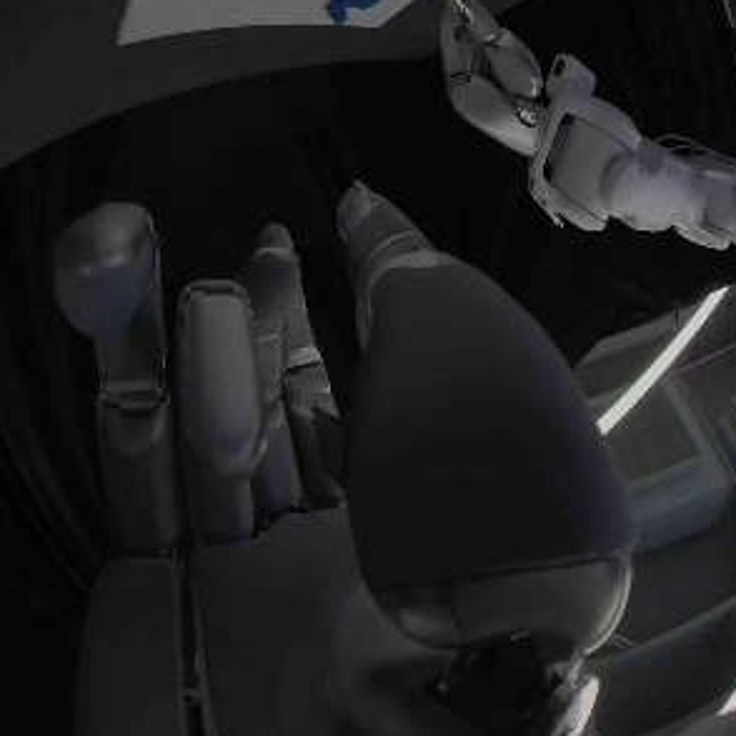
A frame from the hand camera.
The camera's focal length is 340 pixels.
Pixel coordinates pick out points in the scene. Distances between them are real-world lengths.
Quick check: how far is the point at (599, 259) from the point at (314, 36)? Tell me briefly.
Straight line: 114.3 centimeters.
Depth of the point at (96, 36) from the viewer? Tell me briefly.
Roughly 13.9 centimeters from the viewpoint.
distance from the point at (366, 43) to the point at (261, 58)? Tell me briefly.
Straight line: 22.2 centimeters.
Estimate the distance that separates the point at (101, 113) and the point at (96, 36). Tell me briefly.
Somewhere around 10.7 centimeters.
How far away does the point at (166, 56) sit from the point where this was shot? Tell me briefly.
Estimated at 21.7 centimeters.
